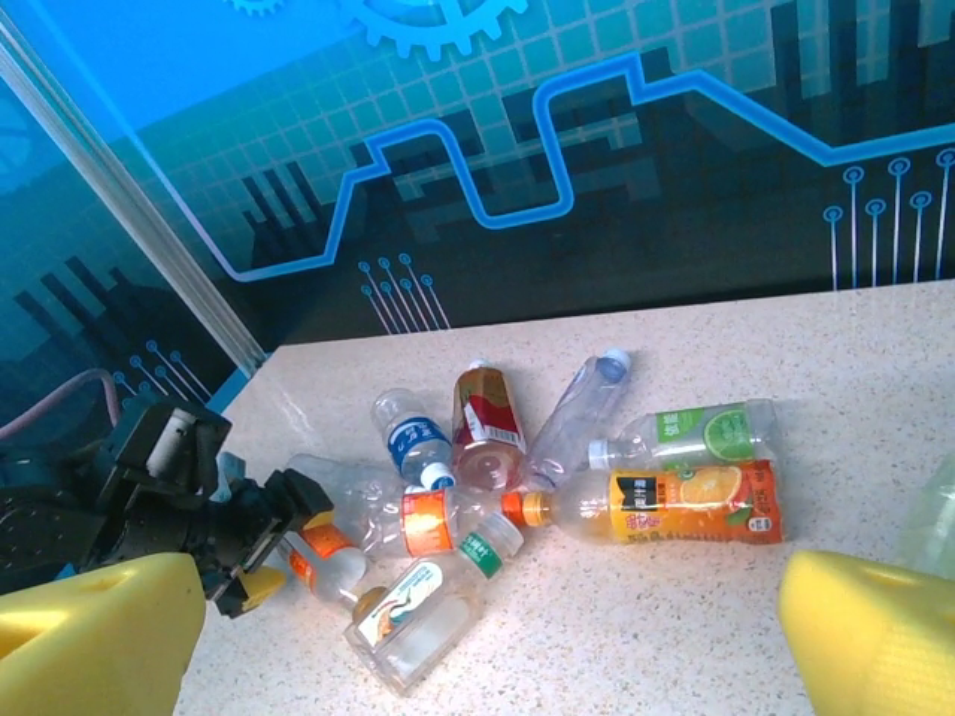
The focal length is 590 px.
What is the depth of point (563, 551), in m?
0.52
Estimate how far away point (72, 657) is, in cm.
6.5
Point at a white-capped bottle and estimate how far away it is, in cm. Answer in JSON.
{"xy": [420, 448], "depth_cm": 60.2}
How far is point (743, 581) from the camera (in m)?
0.44
